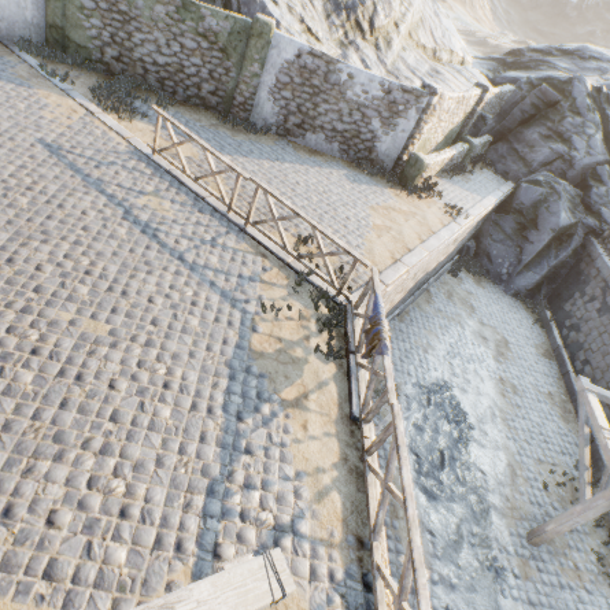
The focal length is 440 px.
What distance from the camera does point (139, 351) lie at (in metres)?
7.03

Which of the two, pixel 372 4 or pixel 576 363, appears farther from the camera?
pixel 372 4

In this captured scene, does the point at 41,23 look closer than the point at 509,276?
Yes

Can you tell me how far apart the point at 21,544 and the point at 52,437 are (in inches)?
51.6

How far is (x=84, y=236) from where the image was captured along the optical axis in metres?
8.53

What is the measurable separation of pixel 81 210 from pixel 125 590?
24.1 feet

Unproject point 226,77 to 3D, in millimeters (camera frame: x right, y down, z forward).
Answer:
(-2670, -7618, 14720)

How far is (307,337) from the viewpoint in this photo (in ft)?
28.7

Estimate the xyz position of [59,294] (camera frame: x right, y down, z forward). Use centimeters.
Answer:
(-423, -18, 728)

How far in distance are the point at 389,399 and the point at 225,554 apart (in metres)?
3.12

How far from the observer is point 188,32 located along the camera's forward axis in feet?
45.6

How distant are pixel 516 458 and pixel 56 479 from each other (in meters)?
12.4

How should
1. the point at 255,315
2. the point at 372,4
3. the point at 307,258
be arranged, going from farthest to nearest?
the point at 372,4 > the point at 307,258 > the point at 255,315

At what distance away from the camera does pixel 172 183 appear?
36.5 ft

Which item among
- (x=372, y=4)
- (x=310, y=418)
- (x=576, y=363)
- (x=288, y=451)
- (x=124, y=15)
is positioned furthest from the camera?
(x=372, y=4)

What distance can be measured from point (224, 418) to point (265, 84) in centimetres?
1228

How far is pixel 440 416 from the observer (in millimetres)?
13327

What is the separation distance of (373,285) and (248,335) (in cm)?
266

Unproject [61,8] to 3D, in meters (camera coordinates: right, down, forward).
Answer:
(-7.66, -9.24, 13.41)

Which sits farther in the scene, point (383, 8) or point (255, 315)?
point (383, 8)

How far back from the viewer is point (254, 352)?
7933 millimetres

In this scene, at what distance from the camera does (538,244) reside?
20237mm

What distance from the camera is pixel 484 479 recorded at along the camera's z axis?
12164 mm
